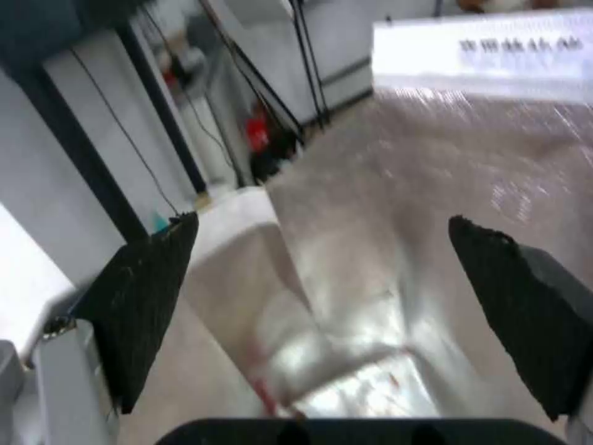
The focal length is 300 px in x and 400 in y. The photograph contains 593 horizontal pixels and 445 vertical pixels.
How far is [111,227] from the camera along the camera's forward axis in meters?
0.87

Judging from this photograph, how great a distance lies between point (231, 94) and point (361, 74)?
1.25 m

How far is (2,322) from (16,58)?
1.516ft

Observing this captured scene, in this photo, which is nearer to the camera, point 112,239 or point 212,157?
point 112,239

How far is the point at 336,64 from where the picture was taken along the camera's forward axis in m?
2.81

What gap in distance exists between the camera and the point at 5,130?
0.64 m

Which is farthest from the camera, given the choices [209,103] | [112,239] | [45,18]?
[209,103]

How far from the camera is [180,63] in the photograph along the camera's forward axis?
1.76 meters

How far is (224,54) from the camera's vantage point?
2.40m

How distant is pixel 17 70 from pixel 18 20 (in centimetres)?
7.4

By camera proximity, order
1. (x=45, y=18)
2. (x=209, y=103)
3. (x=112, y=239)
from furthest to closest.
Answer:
(x=209, y=103), (x=112, y=239), (x=45, y=18)

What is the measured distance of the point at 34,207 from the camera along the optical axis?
665mm

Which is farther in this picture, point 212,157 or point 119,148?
point 212,157

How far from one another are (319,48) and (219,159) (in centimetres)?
141.8

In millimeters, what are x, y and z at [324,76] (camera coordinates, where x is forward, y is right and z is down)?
(2834, 238, -1029)

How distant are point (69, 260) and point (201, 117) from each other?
1.12 metres

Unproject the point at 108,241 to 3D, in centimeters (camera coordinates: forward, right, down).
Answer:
(84.7, -54.1, 4.1)

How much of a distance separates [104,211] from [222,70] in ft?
5.30

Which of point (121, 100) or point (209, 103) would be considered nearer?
point (121, 100)

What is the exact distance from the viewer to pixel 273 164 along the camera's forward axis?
7.245 ft

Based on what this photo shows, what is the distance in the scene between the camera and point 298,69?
275.2 cm

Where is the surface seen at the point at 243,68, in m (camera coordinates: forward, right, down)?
(2.498, -0.462, -0.955)

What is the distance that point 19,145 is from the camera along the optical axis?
65.7cm
